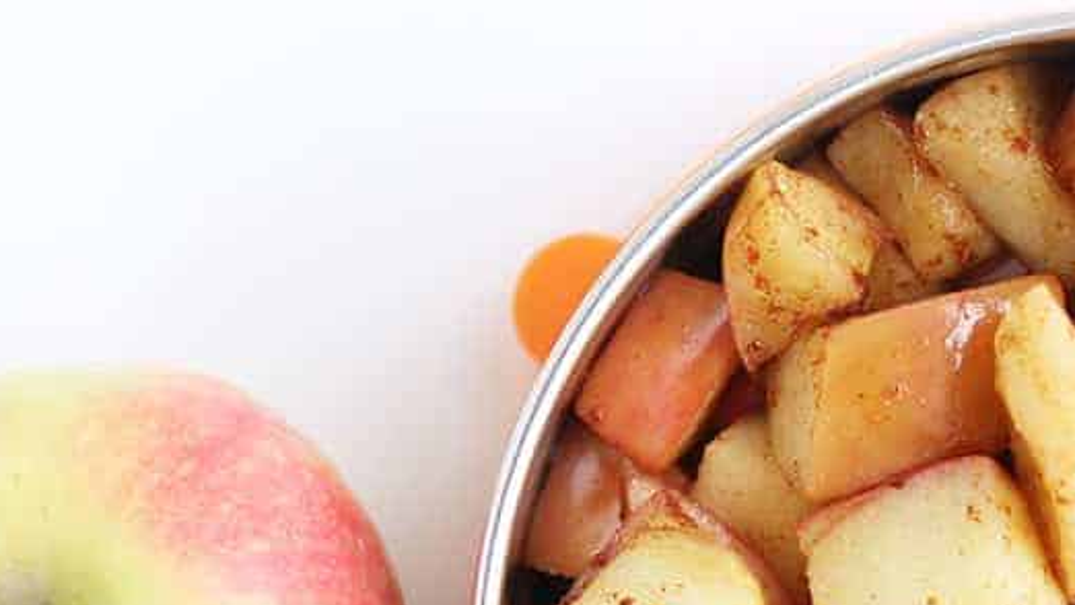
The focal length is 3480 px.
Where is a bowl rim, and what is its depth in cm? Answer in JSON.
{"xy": [872, 87], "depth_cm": 35.6}
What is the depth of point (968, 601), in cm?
34.3
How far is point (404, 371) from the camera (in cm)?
39.7
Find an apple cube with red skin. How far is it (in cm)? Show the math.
Location: (890, 392)
Endpoints: (777, 453), (1057, 289)
Size in pixels = sqrt((1057 - 777)^2 + (453 - 289)^2) = 324 px
Physical size: about 3.3 cm
Depth = focal length * physical size / size in pixels = 3480 * 3.3 / 324 = 35.4 cm
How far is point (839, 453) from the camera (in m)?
0.352
